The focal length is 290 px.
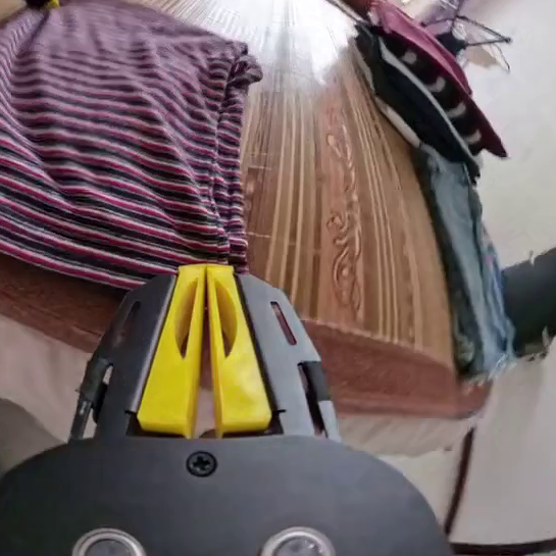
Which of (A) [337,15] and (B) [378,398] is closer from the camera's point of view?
(B) [378,398]

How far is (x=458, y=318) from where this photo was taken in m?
0.591

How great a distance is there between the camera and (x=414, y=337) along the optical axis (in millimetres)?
478

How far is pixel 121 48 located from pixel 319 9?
110.6 centimetres

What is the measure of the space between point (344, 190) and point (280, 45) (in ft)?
1.423

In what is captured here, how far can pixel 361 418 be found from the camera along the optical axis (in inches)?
14.81

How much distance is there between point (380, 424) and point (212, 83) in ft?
1.871

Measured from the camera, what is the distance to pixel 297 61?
57.5 centimetres

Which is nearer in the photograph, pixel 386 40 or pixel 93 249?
pixel 93 249

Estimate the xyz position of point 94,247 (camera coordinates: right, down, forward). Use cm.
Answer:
(-15.7, -2.3, 21.5)

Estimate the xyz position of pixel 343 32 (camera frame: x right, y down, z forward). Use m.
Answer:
(0.331, -0.965, 0.913)

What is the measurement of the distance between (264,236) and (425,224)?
0.477 metres

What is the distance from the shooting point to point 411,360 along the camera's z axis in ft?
1.502

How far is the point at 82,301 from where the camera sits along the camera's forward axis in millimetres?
218

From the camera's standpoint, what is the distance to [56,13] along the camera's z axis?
0.747 ft

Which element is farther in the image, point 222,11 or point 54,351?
point 222,11

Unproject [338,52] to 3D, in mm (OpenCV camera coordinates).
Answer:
(238, -704, 761)

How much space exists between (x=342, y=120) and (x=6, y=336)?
26.71 inches

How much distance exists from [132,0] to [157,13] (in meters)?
0.066

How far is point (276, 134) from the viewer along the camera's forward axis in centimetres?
43.2

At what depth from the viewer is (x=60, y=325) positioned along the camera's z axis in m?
0.204

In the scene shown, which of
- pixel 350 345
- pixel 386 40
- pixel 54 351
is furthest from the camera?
pixel 386 40

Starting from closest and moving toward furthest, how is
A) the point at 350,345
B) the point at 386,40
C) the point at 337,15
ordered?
the point at 350,345 < the point at 386,40 < the point at 337,15
